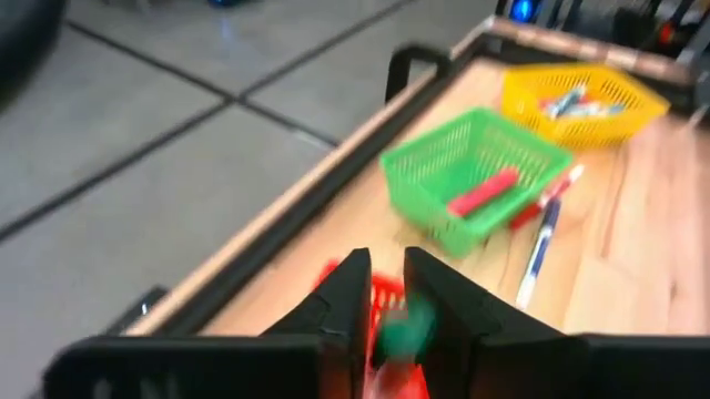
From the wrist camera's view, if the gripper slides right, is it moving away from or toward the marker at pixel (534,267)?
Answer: Toward.
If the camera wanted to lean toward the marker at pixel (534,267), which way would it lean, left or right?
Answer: Right.
